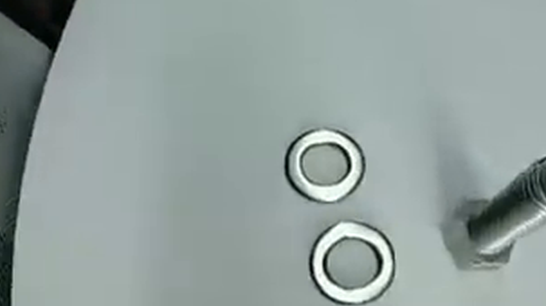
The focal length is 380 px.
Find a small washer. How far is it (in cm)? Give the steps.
Position in the image: (345, 231)
Opposite edges: (312, 262), (393, 262)
Span in pixels = 393 - 312 = 81 px
Real span ≈ 3.5 cm
Depth = focal length * real span / span in pixels = 380 * 3.5 / 81 = 16.4 cm
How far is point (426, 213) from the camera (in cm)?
16.7
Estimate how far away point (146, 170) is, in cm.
17.8
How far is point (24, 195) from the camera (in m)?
0.174
